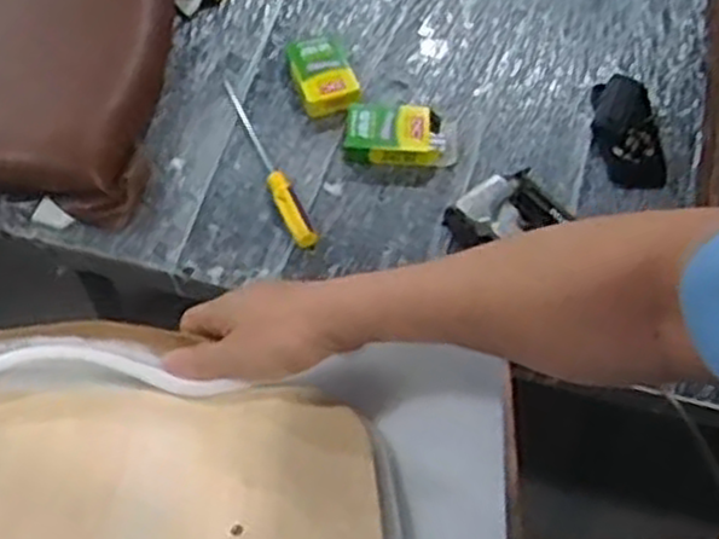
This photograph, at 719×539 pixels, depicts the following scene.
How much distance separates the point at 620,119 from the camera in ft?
4.02

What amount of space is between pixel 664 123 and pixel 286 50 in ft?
1.73

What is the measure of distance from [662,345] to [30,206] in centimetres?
90.4

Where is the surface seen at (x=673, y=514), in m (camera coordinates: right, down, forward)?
(0.552, 0.431, 1.578)

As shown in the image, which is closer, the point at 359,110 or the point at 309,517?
the point at 309,517

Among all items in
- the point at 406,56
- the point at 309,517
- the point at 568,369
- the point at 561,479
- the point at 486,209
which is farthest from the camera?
the point at 561,479

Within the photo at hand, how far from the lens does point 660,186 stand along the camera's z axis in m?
1.18

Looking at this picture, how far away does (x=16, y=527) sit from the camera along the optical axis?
1.911 feet

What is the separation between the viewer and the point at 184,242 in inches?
45.01

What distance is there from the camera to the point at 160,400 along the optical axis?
62.5 centimetres

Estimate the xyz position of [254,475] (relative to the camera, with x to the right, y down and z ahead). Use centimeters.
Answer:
(-6.9, 13.5, 60.1)

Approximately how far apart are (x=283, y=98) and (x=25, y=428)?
0.74 m

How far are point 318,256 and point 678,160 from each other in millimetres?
492

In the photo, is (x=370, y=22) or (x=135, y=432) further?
(x=370, y=22)

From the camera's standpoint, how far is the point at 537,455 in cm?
161.5

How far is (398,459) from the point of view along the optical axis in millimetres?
627

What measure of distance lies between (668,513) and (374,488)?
1157mm

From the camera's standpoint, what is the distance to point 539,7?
1.34m

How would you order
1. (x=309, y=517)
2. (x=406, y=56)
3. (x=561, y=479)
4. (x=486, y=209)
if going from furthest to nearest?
(x=561, y=479) → (x=406, y=56) → (x=486, y=209) → (x=309, y=517)

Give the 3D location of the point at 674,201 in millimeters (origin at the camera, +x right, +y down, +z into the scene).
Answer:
(418, -91, 1189)

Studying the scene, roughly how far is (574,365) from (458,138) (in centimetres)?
73.7

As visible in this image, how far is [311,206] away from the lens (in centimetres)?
116.6

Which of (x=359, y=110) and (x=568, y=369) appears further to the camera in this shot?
(x=359, y=110)
